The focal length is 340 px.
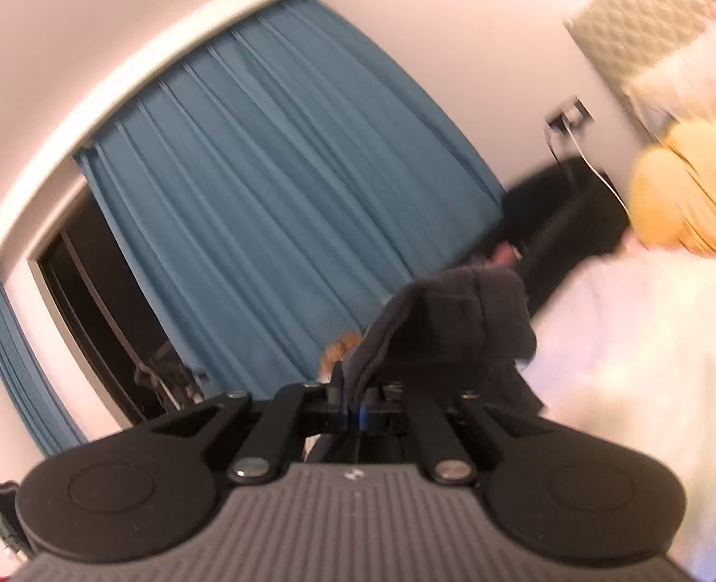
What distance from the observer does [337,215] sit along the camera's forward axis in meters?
1.47

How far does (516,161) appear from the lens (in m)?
1.32

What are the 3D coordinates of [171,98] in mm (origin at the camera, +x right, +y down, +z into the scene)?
(-959, -993, 1361)

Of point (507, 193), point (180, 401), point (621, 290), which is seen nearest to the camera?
point (621, 290)

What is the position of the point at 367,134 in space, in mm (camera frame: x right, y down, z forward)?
(46, -725, 1467)

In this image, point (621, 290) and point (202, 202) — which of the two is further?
point (202, 202)

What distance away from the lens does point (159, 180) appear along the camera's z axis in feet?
4.49

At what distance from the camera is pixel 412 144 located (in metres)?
1.50

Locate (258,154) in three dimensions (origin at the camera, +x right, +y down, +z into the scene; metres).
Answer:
(-0.450, -0.617, 1.414)

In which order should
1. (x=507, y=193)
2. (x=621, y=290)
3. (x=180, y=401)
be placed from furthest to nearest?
1. (x=507, y=193)
2. (x=180, y=401)
3. (x=621, y=290)

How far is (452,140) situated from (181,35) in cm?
157.5

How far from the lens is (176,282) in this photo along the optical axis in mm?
1369

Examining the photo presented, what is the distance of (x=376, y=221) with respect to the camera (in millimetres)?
1485

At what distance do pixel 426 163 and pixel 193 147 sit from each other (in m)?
1.11

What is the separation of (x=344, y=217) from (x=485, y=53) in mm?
917

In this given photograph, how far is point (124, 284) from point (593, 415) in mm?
1938

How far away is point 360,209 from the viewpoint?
4.761 feet

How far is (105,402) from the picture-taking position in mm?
1440

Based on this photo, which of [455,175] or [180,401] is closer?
[180,401]

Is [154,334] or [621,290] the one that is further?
[154,334]

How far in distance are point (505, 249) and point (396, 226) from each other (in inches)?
19.49

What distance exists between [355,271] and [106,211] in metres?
1.27

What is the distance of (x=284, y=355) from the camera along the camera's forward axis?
56.70 inches
